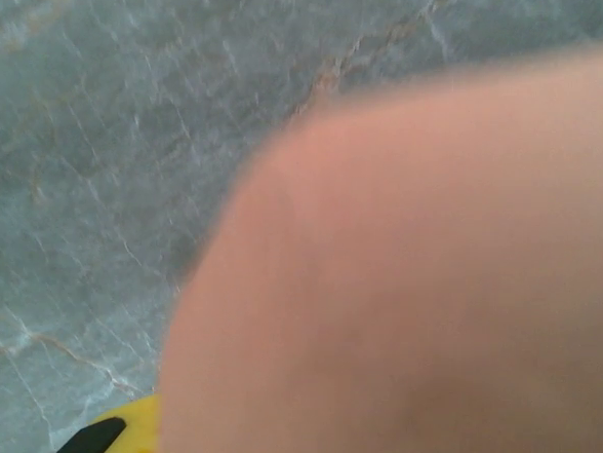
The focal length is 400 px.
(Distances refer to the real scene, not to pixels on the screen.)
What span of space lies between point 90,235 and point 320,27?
0.131m

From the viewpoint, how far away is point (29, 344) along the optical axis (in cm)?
14.8

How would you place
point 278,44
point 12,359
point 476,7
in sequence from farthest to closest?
1. point 476,7
2. point 278,44
3. point 12,359

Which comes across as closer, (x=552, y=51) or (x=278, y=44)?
(x=278, y=44)

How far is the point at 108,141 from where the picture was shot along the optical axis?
15.8cm

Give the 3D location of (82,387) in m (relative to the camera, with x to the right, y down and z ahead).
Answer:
(-0.084, 0.061, 0.151)

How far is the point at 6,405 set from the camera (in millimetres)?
146

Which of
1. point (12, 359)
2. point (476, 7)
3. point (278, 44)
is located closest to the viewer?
point (12, 359)

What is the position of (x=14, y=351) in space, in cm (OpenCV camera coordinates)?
(-10.7, 4.7, 14.7)

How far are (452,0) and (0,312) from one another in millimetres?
237

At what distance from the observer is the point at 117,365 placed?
0.154m

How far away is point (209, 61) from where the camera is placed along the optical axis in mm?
168

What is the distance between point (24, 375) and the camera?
147 mm

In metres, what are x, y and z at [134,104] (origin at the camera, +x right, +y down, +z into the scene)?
(-0.067, -0.049, 0.161)

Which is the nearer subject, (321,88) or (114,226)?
(114,226)

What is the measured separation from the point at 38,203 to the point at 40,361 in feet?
0.194

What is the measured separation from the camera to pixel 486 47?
19.6 centimetres

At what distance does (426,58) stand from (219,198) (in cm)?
11.6

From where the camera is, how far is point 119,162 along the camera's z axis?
0.158 meters

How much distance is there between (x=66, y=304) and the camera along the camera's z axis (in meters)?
0.152

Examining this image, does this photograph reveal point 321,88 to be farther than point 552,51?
No

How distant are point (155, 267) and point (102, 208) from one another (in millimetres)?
31

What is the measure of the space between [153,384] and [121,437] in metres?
0.108
